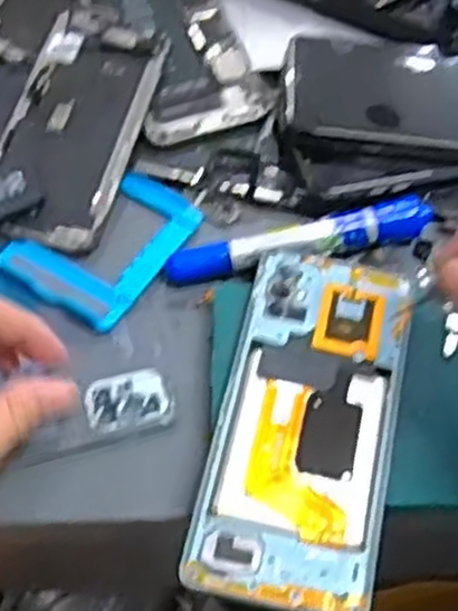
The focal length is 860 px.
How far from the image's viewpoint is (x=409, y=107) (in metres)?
0.47

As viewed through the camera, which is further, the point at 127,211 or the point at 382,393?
the point at 127,211

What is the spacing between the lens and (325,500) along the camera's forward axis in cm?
35.0

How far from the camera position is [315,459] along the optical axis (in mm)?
357

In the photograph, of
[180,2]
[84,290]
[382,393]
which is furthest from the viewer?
[180,2]

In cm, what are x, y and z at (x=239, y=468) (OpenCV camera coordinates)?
(0.4, 6.7, 35.6)

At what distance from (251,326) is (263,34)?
0.20 metres

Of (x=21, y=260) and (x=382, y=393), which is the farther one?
(x=21, y=260)

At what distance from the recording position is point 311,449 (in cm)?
35.9

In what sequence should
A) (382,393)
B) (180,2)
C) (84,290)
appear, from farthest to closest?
(180,2) → (84,290) → (382,393)

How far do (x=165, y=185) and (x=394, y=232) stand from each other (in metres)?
0.12

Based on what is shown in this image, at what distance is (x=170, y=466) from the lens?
1.248 ft

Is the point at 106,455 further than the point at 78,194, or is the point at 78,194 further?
the point at 78,194

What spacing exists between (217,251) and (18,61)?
16.4 cm

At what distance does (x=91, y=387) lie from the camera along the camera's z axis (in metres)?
0.40

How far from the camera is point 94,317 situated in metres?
0.41

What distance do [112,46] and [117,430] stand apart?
0.706 ft

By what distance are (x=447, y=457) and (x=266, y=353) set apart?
0.09 meters

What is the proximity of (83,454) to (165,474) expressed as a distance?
37 mm

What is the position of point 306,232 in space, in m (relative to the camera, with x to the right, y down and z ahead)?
(0.038, -0.036, 0.423)

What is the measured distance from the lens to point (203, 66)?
485 mm

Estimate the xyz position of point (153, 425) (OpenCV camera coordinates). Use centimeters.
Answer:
(-3.4, 5.4, 38.9)

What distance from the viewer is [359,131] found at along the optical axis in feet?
1.50
